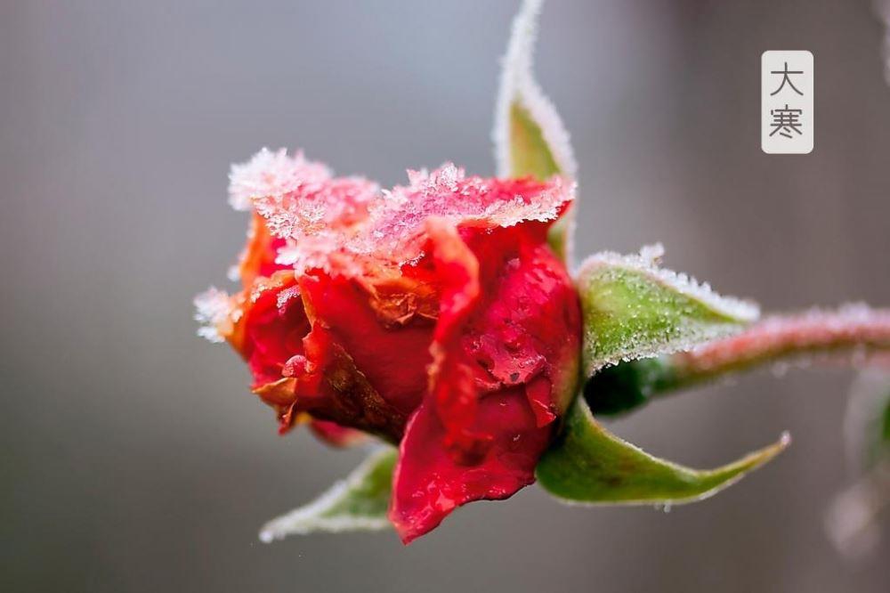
Quick one: depth of the curled leaf at (630,467)?
1) 0.136 m
2) 0.068 m
=> 1
Quick one: depth of the rose bud?
1) 0.230 m
2) 0.124 m
3) 0.067 m
=> 2
Quick one: depth of the frost-covered petal at (486,374)?
1) 0.126 m
2) 0.319 m
3) 0.201 m
4) 0.508 m
=> 1
Quick one: depth of the surface at (455,464)?
1) 0.085 m
2) 0.126 m
=> 2
Quick one: depth of the surface at (315,371)?
1) 0.018 m
2) 0.065 m
3) 0.125 m
4) 0.034 m
=> 3
Quick one: depth of the surface at (522,299)?
1) 0.186 m
2) 0.132 m
3) 0.093 m
4) 0.066 m
=> 2
Where along the depth axis is the surface at (620,384), counting from the camera?
1) 0.248 m
2) 0.150 m
=> 2
Tell me how far it is between the rose bud at (407,321) and the curled leaf at (630,467).
1) 0.030 m
2) 0.048 m
=> 1
